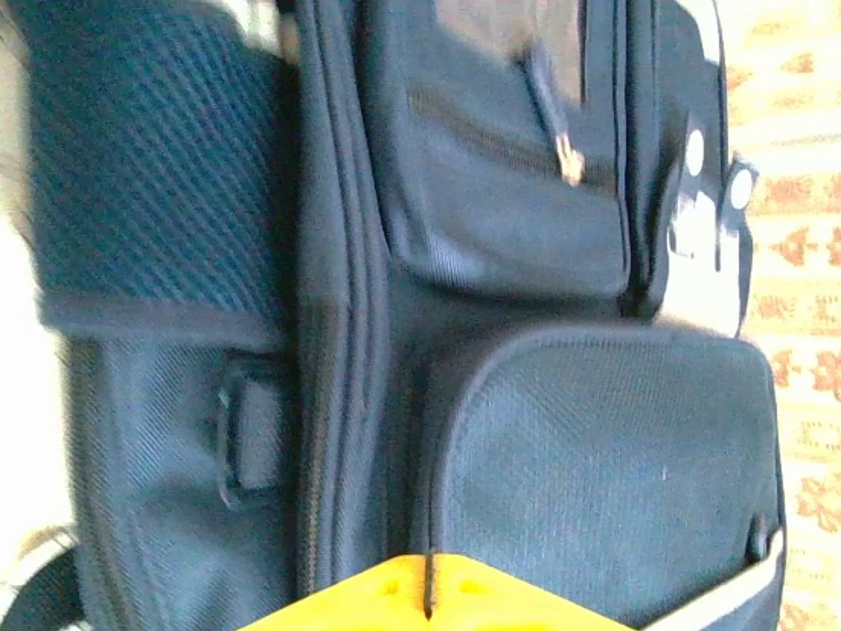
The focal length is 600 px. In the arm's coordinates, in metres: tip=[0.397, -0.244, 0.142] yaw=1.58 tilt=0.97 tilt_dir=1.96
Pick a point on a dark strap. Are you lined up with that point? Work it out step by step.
Dark strap: pixel (47, 605)
Where the gripper would land if it went straight down: (73, 457)
Error right in the image ≈ -0.010 m
Error up in the image ≈ -0.041 m
Image right, in the arm's axes = (cos(yaw), sin(yaw)) = (cos(1.58), sin(1.58)) = (-0.009, 1.000)
Image up, in the arm's axes = (-sin(yaw), cos(yaw)) = (-1.000, -0.009)
Move = error right * image right + error up * image up = -0.010 * (-0.009, 1.000) + (-0.041) * (-1.000, -0.009) = (0.041, -0.010) m
Goal = tip + move = (0.397, -0.244) + (0.041, -0.010) = (0.438, -0.254) m
Length of the move = sqrt(0.041^2 + (-0.010)^2) = 0.042 m
Lined up (within 0.02 m)? 0.042 >= 0.02, so no
